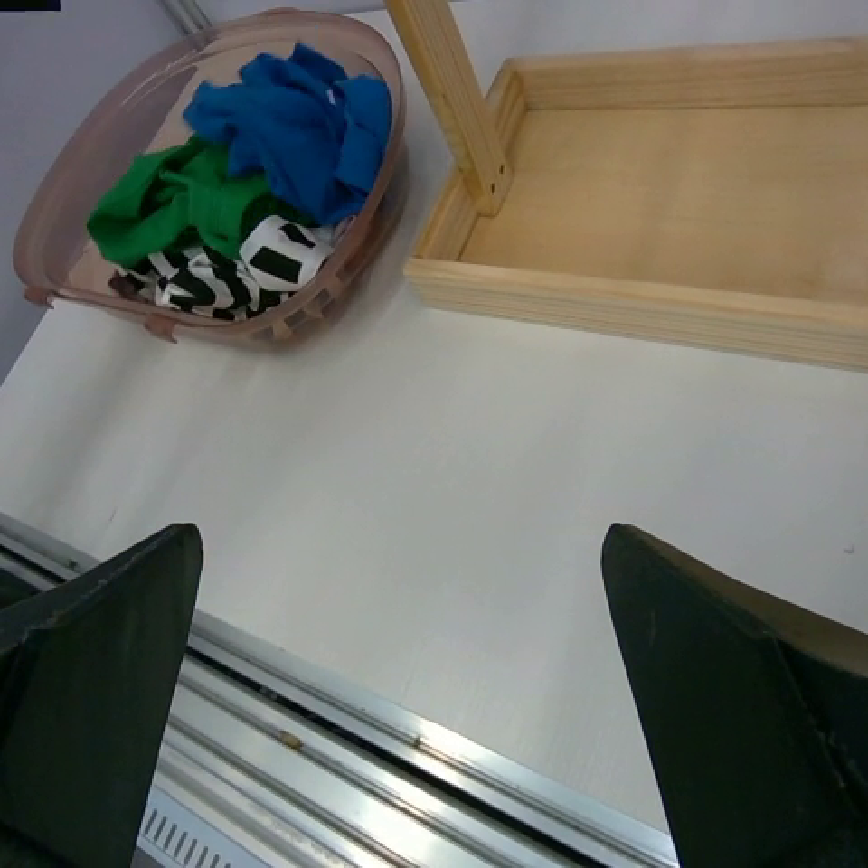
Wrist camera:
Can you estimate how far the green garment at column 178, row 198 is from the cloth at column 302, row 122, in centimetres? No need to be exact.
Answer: 12 cm
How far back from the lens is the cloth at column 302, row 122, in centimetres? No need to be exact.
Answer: 58 cm
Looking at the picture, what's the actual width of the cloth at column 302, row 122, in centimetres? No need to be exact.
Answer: 14 cm
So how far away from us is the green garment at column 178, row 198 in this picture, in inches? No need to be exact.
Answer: 24 in
